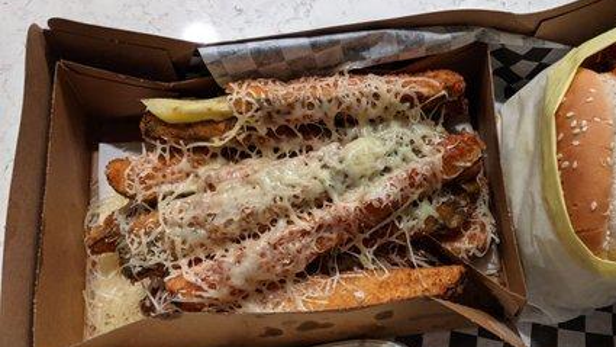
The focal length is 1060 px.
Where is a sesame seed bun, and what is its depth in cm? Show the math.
Position in the image: (596, 160)
Edges: (589, 70), (602, 257)
Size in the image = sqrt((602 - 589)^2 + (257 - 70)^2) = 187 px
Real size ≈ 8.4 cm
Depth = focal length * real size / size in the image = 1060 * 8.4 / 187 = 47.6 cm
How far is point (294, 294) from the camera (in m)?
0.499
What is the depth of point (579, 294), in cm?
50.8
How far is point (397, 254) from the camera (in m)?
0.521
